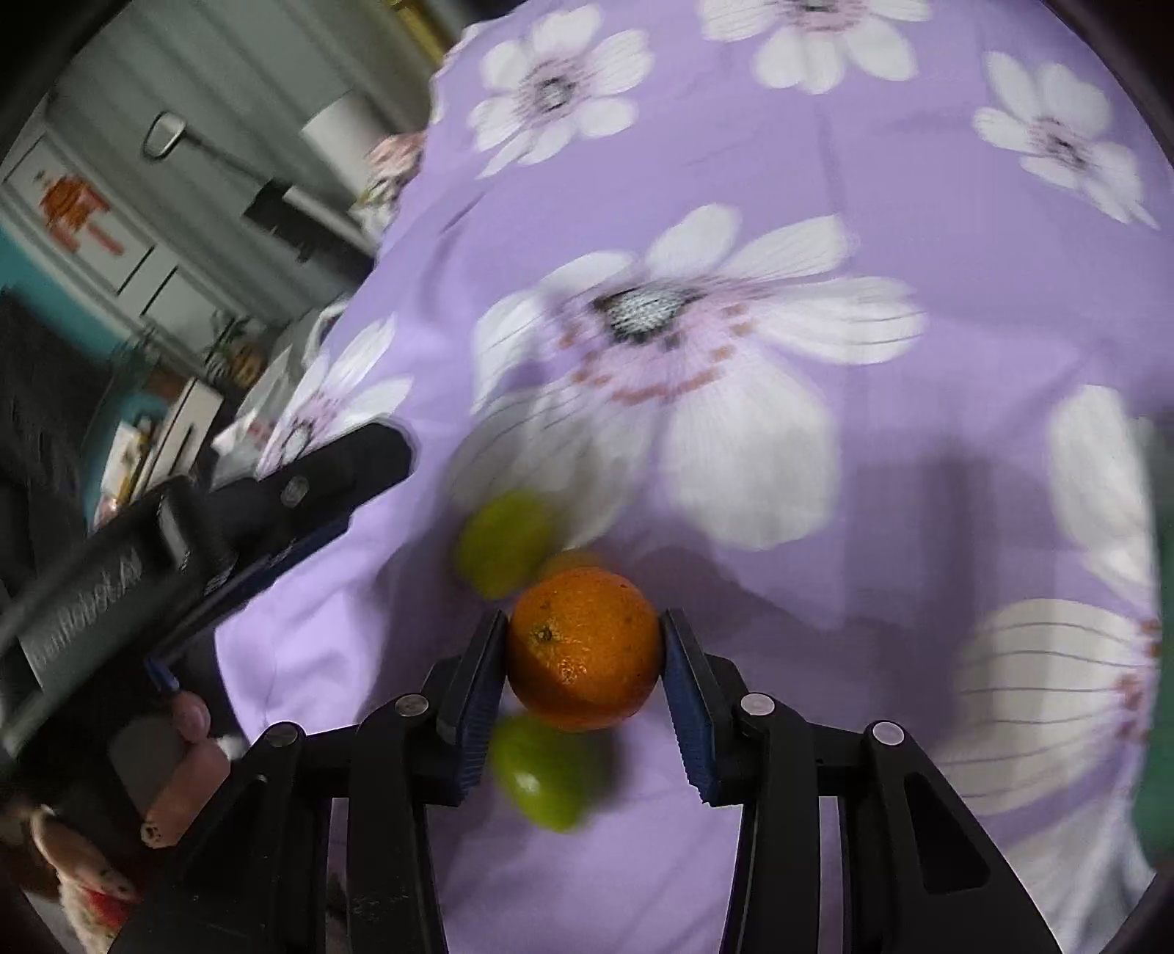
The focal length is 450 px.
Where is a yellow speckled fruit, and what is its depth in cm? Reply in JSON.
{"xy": [503, 544], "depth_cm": 16.5}
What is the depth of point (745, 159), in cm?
25.3
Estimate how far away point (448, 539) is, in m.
0.178
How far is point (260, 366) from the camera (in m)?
1.599
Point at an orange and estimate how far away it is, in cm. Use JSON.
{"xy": [585, 654], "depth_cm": 10.0}
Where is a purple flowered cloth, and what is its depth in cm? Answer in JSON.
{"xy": [808, 296], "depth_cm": 15.5}
